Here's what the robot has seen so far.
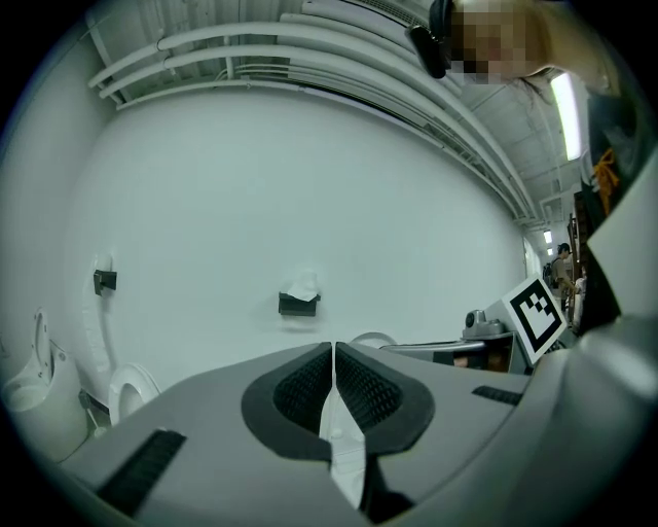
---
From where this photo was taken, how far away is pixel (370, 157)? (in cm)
91.1 centimetres
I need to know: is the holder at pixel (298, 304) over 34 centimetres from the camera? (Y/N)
Y
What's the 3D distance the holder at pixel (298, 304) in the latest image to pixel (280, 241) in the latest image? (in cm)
30.2 centimetres
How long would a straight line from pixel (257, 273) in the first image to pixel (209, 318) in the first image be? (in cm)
30.5 centimetres
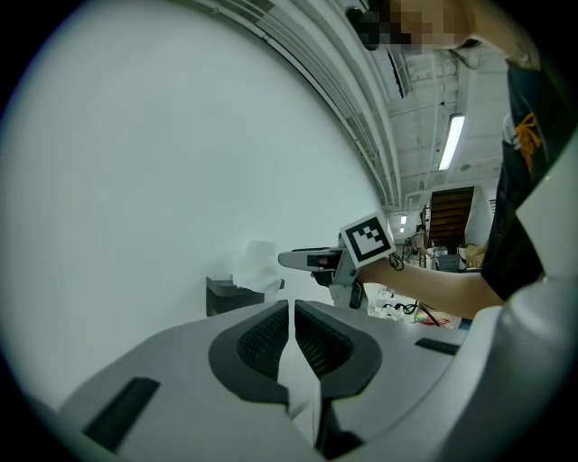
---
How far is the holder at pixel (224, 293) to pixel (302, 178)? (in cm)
55.4 centimetres
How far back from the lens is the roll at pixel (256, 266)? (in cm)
28.8 centimetres
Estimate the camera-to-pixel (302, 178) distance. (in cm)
60.3 centimetres
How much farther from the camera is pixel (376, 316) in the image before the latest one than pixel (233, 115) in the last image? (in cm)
44.5 centimetres
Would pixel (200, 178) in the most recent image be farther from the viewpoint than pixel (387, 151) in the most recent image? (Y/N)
N
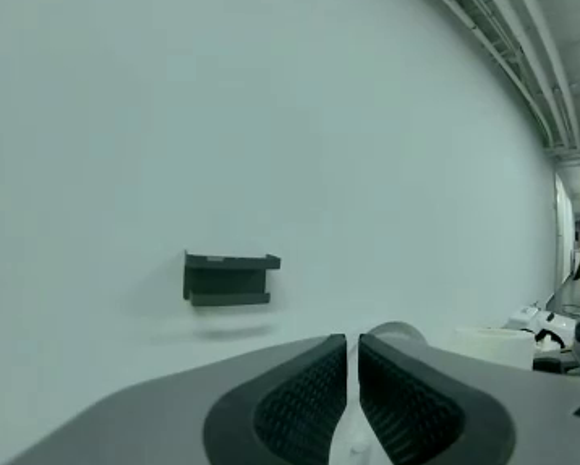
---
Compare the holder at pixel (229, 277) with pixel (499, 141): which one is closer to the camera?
the holder at pixel (229, 277)
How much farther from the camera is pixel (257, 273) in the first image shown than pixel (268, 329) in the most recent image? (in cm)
8.7 centimetres
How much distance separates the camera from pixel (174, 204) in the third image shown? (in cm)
48.2 centimetres
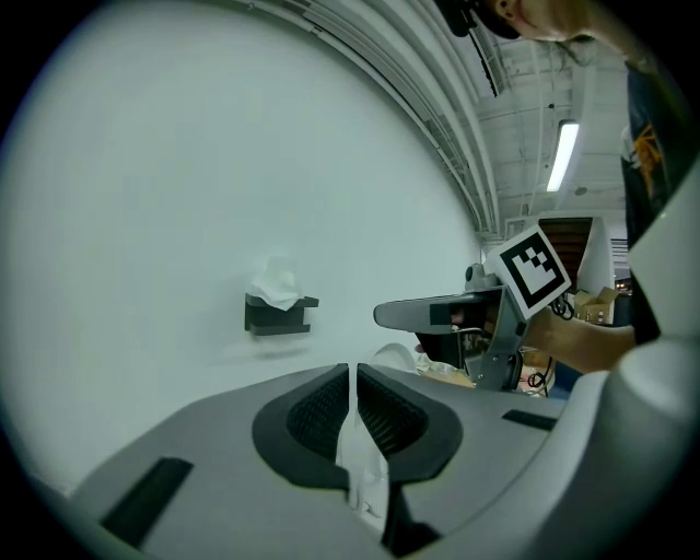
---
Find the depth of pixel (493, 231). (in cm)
270.9 centimetres
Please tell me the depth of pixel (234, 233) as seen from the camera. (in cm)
35.8 centimetres
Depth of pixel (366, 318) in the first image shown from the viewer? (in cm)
78.1 centimetres
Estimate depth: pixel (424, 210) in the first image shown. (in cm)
98.9 centimetres
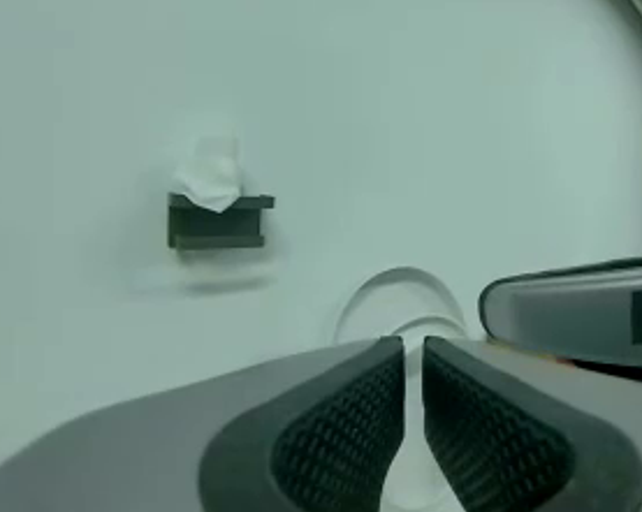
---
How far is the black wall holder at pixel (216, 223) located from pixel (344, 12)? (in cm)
55.0 centimetres
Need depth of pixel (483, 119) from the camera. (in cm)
94.1 centimetres
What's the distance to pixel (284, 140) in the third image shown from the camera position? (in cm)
57.6 centimetres
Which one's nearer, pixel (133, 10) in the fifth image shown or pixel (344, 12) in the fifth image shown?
pixel (133, 10) in the fifth image shown
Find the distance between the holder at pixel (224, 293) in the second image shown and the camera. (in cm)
22.5 centimetres
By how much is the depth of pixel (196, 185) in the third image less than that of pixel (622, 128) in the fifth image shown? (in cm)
104.1 centimetres
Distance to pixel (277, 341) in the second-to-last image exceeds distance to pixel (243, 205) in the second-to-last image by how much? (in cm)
7.2 centimetres
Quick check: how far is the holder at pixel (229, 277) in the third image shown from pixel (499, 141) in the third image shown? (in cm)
178.7 centimetres
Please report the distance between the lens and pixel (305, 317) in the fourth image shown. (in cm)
50.3 centimetres
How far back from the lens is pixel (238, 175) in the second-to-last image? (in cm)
34.7 centimetres
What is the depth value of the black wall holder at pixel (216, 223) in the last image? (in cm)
66.3 centimetres
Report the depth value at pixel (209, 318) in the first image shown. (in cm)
56.6 centimetres
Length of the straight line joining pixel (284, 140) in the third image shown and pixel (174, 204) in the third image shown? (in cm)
28.8 centimetres
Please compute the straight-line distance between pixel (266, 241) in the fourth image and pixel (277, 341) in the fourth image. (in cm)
28.6 centimetres
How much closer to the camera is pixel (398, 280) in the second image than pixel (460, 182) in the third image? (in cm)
74.1 centimetres
